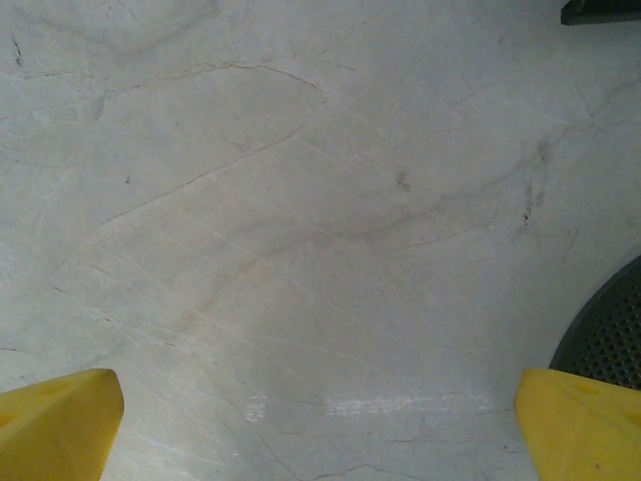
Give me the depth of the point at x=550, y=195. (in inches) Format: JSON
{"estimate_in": 6.8}
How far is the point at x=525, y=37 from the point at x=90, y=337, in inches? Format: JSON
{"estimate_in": 9.5}
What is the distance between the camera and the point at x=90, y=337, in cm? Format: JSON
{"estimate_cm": 19.3}
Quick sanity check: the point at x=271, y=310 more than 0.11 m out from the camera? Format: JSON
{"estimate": true}
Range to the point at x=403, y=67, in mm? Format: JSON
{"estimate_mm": 168}
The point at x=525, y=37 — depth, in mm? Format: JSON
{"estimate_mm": 164}
